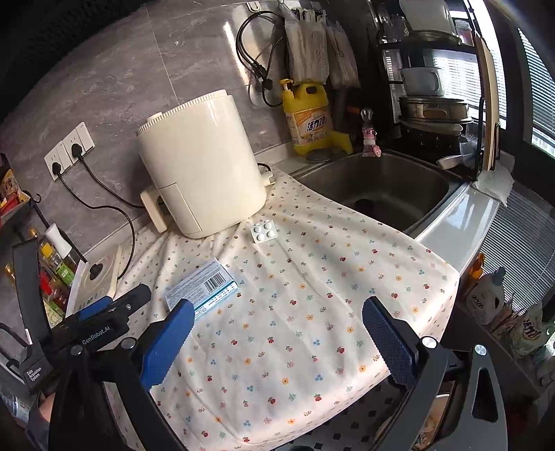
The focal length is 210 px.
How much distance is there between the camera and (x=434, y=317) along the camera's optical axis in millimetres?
194

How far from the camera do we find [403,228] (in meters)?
0.498

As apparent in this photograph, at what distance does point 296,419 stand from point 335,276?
0.600 feet

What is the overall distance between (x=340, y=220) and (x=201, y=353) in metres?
0.285

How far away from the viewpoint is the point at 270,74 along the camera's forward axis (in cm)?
48.7

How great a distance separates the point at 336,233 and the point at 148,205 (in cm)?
39.4

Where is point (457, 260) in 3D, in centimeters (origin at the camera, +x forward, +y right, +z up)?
(22.4, 25.9, -3.2)

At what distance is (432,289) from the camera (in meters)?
0.205

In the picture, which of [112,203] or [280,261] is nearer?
[280,261]

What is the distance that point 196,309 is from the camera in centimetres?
26.5

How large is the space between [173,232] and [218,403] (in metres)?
0.385

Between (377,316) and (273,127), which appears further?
(273,127)

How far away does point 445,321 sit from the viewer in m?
0.233

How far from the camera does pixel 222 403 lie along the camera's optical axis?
17.6 centimetres

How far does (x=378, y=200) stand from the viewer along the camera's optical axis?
576mm

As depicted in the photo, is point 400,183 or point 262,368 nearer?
point 262,368

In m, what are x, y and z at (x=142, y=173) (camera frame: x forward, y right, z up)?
(0.488, -0.375, 0.180)

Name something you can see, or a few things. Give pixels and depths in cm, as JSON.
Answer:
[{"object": "steel sink", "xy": [392, 187], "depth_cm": 53.6}, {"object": "box", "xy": [201, 289], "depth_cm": 28.4}]
